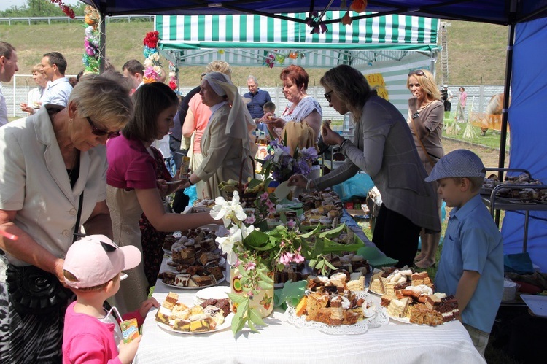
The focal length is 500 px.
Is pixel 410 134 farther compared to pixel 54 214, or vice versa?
pixel 410 134

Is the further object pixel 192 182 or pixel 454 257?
pixel 192 182

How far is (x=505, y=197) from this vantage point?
352 cm

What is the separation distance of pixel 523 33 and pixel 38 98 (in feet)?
18.8

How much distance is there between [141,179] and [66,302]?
0.71 meters

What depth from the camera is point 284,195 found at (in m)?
3.13

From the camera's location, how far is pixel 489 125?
15.5m

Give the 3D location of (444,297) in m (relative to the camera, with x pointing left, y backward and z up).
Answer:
(-0.60, -1.77, -0.41)

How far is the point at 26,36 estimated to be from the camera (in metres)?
46.7

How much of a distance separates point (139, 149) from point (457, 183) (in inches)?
60.6

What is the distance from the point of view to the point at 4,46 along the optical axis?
4602 mm

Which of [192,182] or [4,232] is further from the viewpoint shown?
[192,182]

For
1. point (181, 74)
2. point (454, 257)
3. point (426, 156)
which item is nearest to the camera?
point (454, 257)

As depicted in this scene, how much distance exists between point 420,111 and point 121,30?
160ft

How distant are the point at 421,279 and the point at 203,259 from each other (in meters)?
0.93

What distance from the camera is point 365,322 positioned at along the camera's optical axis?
1633 millimetres

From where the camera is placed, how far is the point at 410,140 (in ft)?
9.73

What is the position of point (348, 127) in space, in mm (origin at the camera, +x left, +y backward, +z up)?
(-1730, -11609, 1266)

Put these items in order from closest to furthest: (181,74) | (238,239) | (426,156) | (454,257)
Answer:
(238,239)
(454,257)
(426,156)
(181,74)

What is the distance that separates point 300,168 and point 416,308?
2.01 metres

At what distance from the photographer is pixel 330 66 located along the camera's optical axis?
45.1ft

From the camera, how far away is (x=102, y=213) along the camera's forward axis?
224 cm

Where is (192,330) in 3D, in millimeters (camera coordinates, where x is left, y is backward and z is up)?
(253, -1559, -462)
